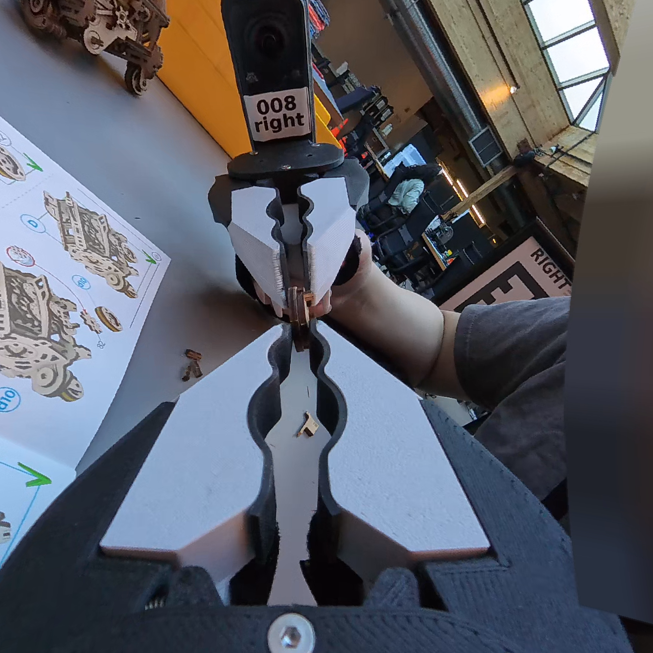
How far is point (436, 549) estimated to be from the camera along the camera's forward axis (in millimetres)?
62

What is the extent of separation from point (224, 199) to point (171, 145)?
0.561 ft

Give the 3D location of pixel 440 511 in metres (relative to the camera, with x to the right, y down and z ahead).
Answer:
(0.020, 0.033, 0.068)

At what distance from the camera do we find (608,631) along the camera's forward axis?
0.05m

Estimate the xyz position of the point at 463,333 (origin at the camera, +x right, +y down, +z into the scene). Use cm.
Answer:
(15.0, 0.9, 45.2)

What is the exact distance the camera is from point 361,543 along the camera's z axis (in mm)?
66

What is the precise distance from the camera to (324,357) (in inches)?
4.48

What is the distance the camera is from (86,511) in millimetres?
65

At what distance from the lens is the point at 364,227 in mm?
4315

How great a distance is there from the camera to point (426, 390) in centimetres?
49.0

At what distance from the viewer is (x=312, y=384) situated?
30.8 cm

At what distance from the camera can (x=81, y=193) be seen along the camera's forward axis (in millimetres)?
213

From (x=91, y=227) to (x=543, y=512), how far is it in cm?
22.5

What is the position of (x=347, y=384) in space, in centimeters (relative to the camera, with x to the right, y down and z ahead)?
(0.5, 1.5, 10.1)

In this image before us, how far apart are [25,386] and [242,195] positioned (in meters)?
0.15
